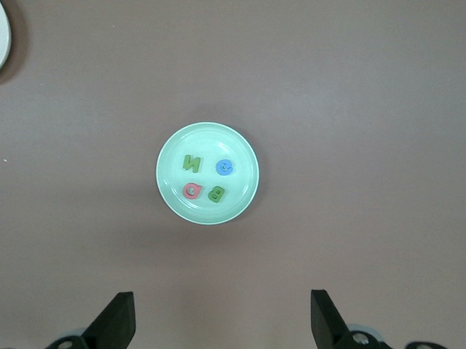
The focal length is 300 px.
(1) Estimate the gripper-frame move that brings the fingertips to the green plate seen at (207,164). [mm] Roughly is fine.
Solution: 55 mm left / 54 mm up / 441 mm forward
